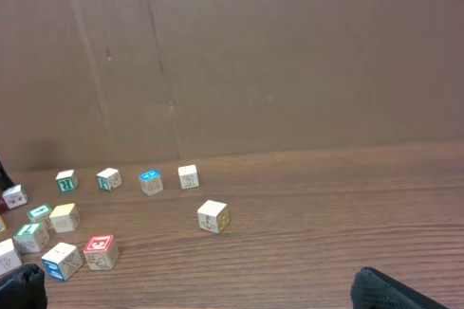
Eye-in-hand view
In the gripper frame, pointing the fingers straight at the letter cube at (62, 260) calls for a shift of 17.1 cm to the left and 17.5 cm down.
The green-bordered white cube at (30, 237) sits 40.5 cm from the gripper's fingertips.
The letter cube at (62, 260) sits 32.2 cm from the gripper's fingertips.
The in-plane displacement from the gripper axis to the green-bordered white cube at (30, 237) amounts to 24.1 cm to the left and 18.6 cm down.
